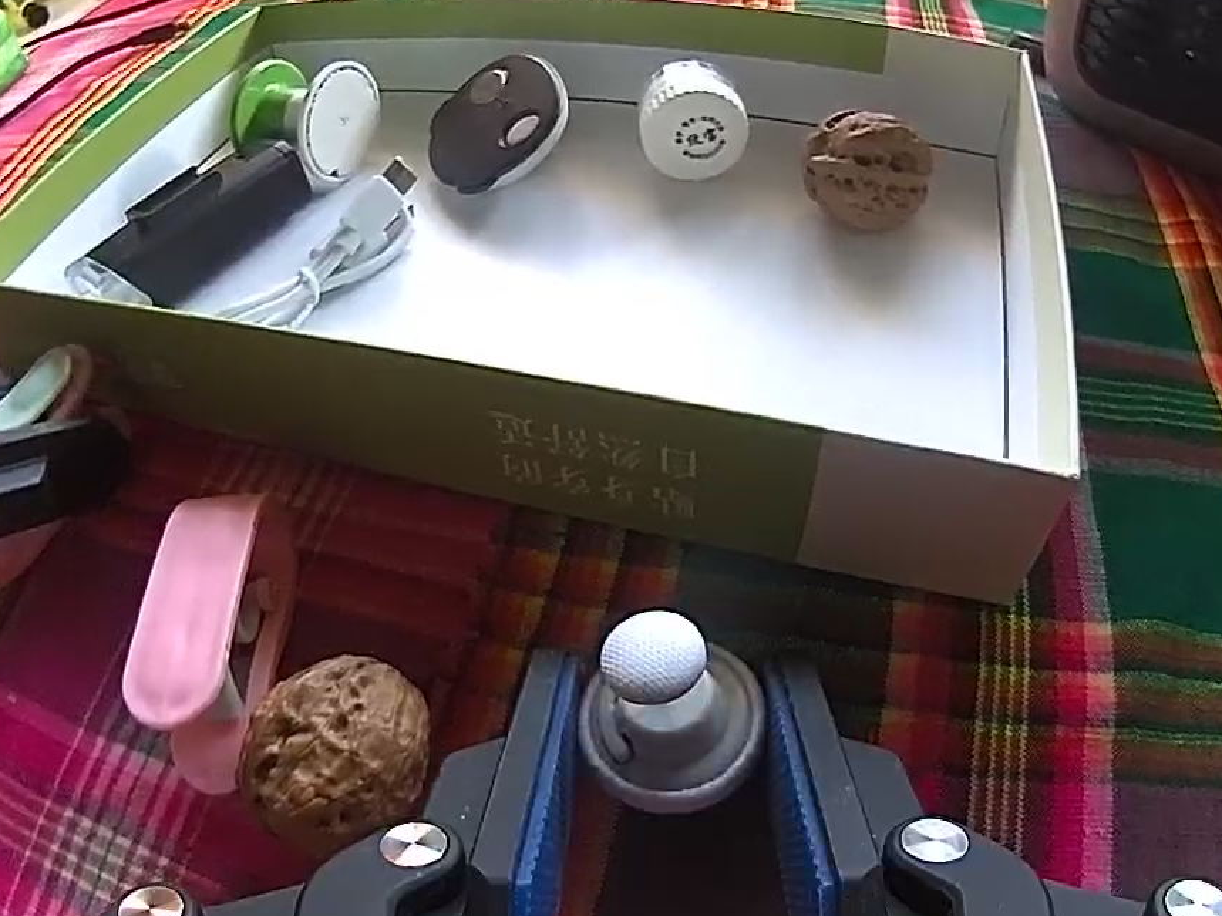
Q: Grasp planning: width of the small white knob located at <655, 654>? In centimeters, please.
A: ~1.3 cm
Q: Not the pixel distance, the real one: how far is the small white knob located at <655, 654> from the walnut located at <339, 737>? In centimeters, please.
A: ~4.3 cm
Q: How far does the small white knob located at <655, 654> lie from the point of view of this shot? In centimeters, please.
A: ~10.0 cm
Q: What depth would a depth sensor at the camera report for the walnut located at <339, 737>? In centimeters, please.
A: ~10.4 cm
